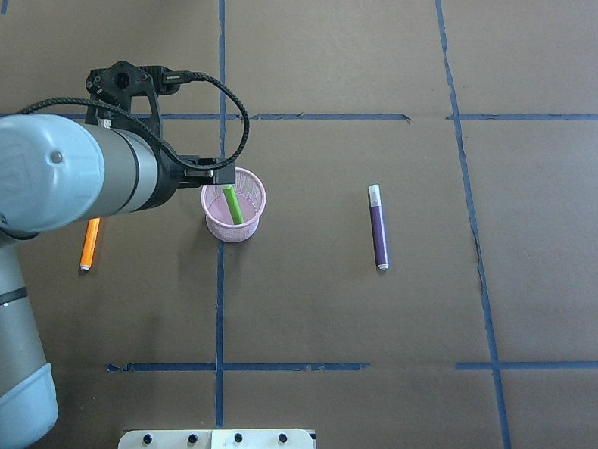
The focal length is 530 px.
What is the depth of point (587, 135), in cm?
89.3
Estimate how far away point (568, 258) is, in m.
0.82
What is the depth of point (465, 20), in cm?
97.3
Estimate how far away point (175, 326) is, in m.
0.78
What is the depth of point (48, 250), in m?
0.81
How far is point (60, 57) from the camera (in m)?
0.93
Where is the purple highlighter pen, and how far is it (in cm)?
(379, 232), 81.7 cm
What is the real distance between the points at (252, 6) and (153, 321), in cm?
58.8
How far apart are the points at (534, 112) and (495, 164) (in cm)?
12.7
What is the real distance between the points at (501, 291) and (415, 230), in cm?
15.0
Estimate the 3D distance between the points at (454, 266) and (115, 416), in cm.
54.4
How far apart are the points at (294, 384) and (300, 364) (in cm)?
2.8
